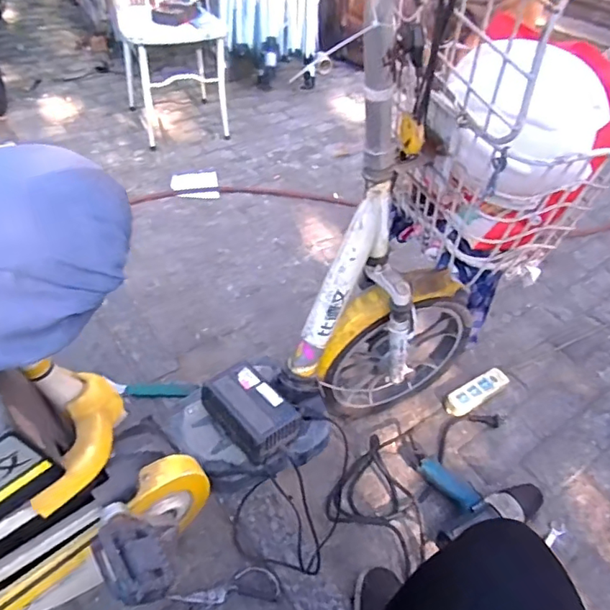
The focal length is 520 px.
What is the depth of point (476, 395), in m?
1.31
